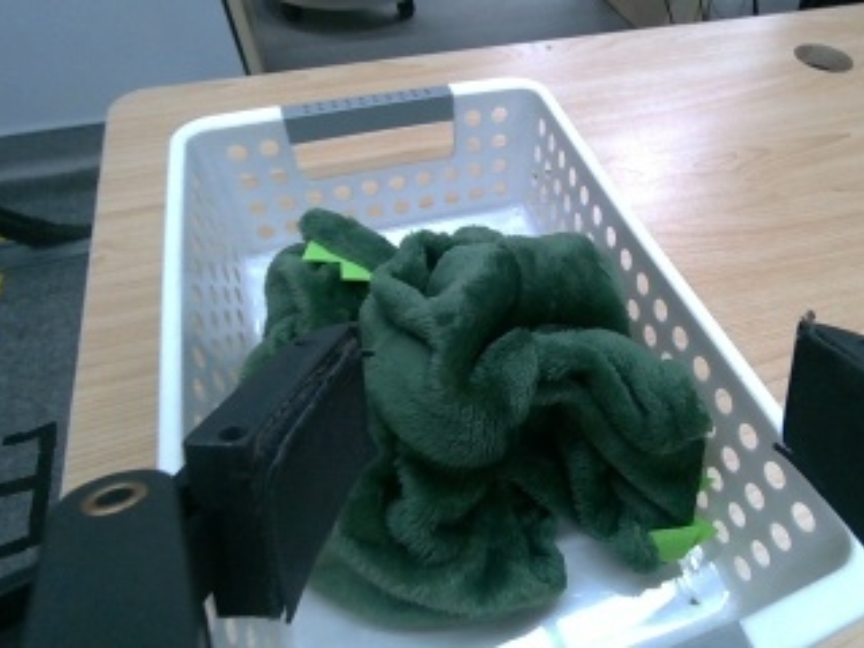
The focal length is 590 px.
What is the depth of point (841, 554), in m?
0.154
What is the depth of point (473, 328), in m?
0.172
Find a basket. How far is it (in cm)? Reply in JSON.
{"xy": [473, 184], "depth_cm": 32.1}
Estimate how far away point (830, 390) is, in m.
0.087
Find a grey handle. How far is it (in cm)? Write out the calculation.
Pixel: (338, 117)
Edge pixels: (287, 126), (452, 100)
Size in the image = √((452 − 287)² + (126 − 100)²) = 167 px
Physical size ≈ 7.8 cm
Depth = focal length × physical size / size in the image = 590 × 7.8 / 167 = 27.6 cm
